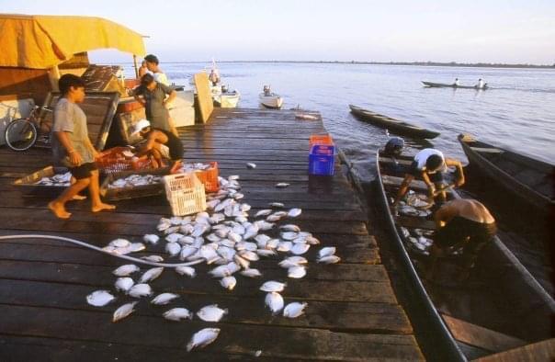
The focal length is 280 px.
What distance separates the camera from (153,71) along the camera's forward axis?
23.7 ft

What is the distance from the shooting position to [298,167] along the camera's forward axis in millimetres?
6535

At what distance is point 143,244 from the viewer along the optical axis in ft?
11.8

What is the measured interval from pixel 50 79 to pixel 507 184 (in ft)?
46.9

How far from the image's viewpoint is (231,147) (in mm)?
8078

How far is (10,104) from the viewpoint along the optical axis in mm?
7395

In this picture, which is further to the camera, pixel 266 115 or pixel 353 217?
pixel 266 115

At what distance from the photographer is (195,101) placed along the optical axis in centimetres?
1066

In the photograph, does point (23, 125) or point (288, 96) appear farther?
point (288, 96)

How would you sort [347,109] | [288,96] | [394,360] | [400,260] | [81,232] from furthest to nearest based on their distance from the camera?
[288,96]
[347,109]
[400,260]
[81,232]
[394,360]

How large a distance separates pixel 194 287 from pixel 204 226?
1.14 metres

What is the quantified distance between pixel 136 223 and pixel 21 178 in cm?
319

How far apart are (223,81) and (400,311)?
66.6 metres

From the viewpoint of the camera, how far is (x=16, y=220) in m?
4.11

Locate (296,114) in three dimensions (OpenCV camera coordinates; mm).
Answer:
(863, -3052, 13047)

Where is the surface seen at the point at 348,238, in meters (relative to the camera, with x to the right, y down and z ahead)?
(0.95, 0.76, 3.79)

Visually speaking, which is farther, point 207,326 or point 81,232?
point 81,232

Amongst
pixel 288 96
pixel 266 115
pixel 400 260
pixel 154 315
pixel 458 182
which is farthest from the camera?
pixel 288 96

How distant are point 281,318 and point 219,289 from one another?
0.73 m

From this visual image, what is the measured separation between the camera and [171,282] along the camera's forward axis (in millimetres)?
2986

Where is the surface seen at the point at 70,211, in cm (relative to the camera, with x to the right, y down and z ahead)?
(-321, 48, 441)

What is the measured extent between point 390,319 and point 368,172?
11212 millimetres

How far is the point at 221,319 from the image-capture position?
255 centimetres
